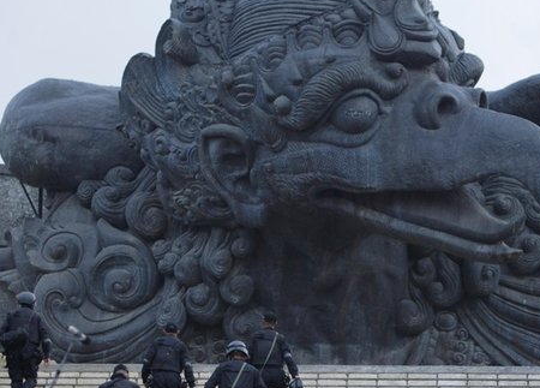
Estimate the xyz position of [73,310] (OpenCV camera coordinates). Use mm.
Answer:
(-2409, 1429, 28215)

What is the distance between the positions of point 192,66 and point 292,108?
2.12 meters

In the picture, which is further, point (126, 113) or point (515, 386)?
point (126, 113)

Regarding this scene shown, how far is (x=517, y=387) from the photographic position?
23.9m

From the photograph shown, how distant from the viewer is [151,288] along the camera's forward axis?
2827 cm

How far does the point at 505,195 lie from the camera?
25951 mm

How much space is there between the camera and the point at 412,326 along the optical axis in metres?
27.8

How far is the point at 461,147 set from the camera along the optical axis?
2579cm

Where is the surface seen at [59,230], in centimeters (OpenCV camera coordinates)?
(-264, 45, 2885)

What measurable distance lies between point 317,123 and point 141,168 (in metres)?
3.59

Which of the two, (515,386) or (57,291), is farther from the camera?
(57,291)

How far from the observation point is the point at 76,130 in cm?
2908

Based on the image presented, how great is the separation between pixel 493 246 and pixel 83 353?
17.7 feet

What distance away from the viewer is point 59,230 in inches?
1136

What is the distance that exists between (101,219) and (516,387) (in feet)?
22.8

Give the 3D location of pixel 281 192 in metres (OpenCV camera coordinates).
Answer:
(0.13, -0.01, 26.53)

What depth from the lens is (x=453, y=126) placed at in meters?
26.0

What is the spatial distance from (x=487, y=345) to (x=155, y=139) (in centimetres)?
478

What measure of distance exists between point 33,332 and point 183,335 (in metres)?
4.59

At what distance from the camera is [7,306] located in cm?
3060
